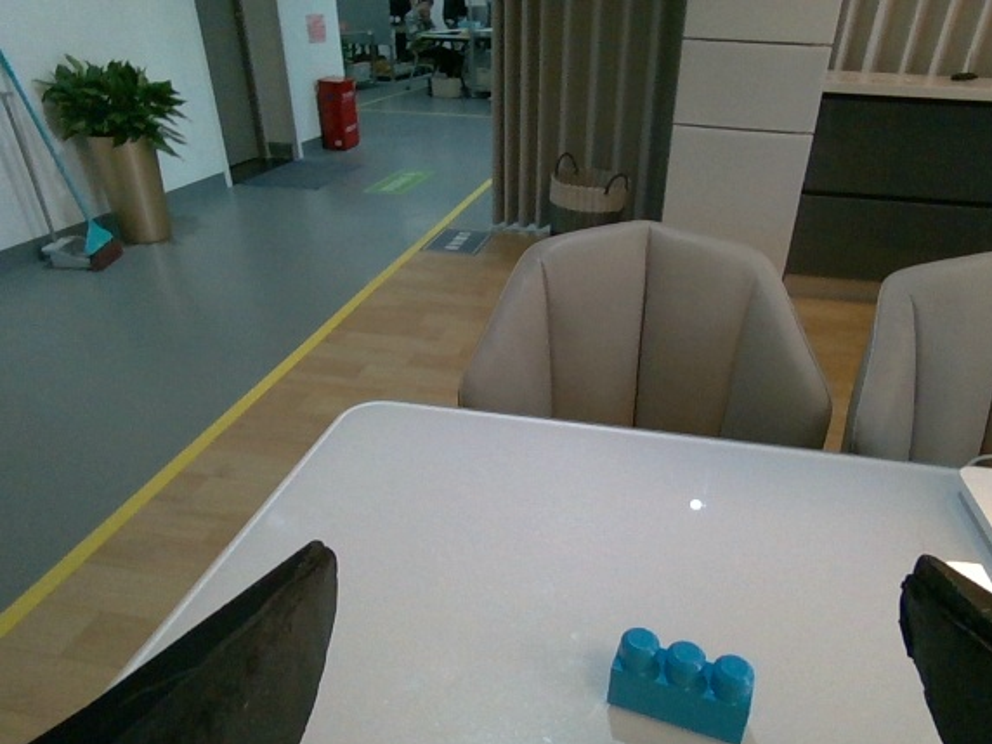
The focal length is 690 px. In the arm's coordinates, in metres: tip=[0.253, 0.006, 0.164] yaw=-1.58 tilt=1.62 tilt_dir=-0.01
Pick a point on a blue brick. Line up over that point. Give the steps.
Blue brick: pixel (682, 685)
Where the gripper would land: below the picture
Offset right in the picture ≈ 0.085 m
Offset up in the picture ≈ 0.242 m
Picture right, in the arm's axes = (cos(yaw), sin(yaw)) = (cos(-1.58), sin(-1.58)) = (-0.009, -1.000)
Picture up, in the arm's axes = (-sin(yaw), cos(yaw)) = (1.000, -0.009)
Move = offset right × picture right + offset up × picture up = 0.085 × (-0.009, -1.000) + 0.242 × (1.000, -0.009) = (0.241, -0.087) m
New position = tip + move = (0.253, 0.006) + (0.241, -0.087) = (0.494, -0.081) m
Length of the move = √(0.241² + (-0.087)²) = 0.256 m
Lined up already (within 0.02 m)? 0.256 ≥ 0.02, so no
